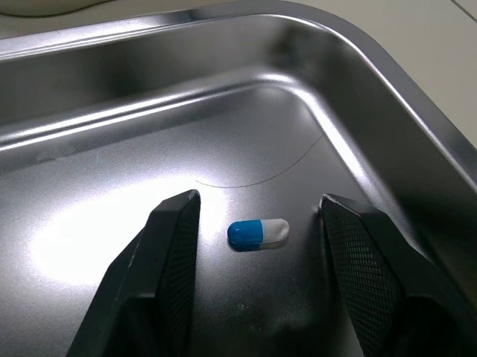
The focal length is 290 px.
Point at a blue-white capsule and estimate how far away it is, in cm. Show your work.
Location: (256, 234)
Opposite edges: (228, 238), (288, 231)
Size in pixels = sqrt((288 - 228)^2 + (238 - 231)^2) = 60 px
Actual size: about 2.0 cm
Distance from the camera = focal length * actual size / size in pixels = 290 * 2.0 / 60 = 9.7 cm
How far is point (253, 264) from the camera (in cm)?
9.5
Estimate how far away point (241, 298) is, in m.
0.090
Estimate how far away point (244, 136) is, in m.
0.120
